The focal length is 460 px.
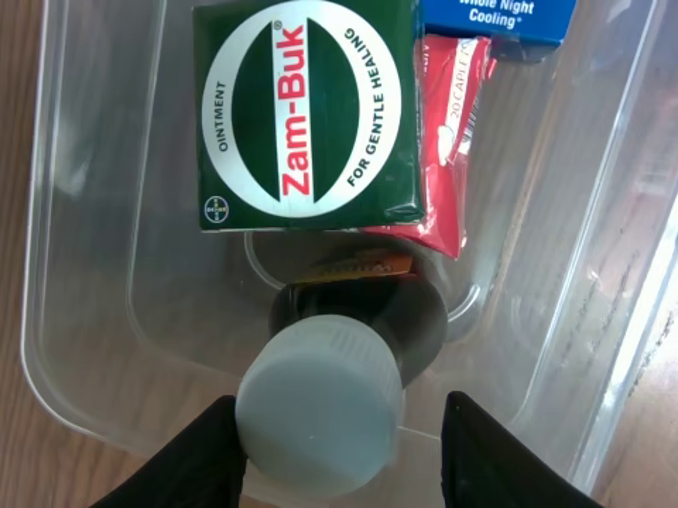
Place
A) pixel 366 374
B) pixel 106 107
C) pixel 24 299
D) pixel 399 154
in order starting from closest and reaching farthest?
pixel 366 374, pixel 399 154, pixel 106 107, pixel 24 299

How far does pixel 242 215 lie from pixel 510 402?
13.8 cm

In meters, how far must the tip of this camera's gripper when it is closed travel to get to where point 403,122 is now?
0.072

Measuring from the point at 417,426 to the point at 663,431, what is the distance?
9.6 centimetres

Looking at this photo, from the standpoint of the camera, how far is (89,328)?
0.227 metres

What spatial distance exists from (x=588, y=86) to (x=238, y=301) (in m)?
0.166

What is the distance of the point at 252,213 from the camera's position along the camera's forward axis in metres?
0.126

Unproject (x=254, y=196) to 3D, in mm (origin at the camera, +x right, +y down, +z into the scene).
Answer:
(-23, -16, 125)

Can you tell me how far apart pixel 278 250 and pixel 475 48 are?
107 millimetres

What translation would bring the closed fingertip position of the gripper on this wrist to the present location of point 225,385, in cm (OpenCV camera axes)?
(-5.2, 2.9, 12.1)

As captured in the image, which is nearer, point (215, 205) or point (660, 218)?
point (215, 205)

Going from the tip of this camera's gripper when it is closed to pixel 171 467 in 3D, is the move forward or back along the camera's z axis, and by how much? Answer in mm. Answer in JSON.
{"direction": "back", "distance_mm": 32}

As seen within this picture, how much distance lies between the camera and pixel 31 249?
0.744ft

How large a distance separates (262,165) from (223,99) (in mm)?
21

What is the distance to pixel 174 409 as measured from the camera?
224 millimetres

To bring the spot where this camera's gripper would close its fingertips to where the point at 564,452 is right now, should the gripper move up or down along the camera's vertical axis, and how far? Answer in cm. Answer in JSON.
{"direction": "down", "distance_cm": 4.8}

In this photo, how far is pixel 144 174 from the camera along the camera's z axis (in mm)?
209

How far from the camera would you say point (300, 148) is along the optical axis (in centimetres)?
12.0

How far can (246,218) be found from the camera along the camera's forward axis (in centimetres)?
12.6

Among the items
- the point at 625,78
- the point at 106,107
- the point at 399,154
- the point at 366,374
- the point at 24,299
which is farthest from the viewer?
the point at 24,299

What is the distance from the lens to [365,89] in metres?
0.115

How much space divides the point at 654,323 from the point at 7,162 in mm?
298

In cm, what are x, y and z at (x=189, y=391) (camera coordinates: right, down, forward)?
(-7.2, 6.7, 22.1)

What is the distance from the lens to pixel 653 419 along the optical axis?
0.182 metres

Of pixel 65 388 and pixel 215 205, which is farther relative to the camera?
pixel 65 388

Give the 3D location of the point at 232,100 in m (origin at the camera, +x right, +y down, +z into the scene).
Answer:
(-0.029, -0.041, 0.123)

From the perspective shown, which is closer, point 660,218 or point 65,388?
point 660,218
